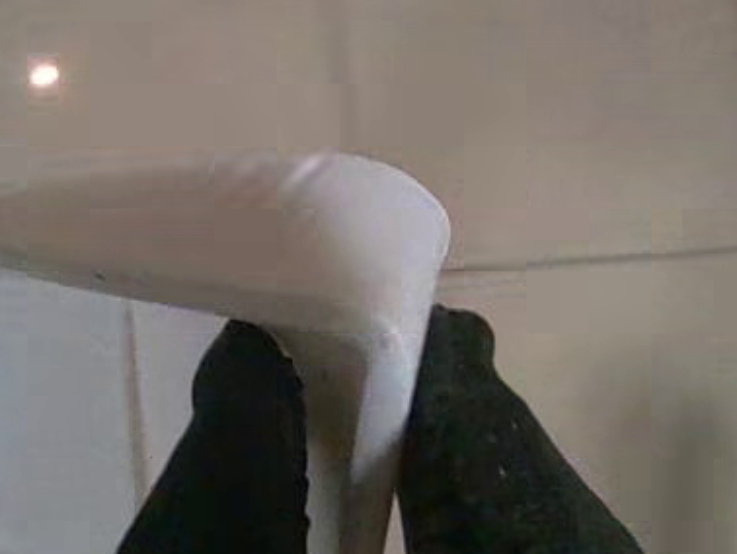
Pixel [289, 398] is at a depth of 75 millimetres.
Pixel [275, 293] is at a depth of 79 millimetres.
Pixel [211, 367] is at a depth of 79 millimetres.
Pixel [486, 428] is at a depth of 71 millimetres.
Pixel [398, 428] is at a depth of 79 millimetres.
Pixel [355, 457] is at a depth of 82 millimetres.
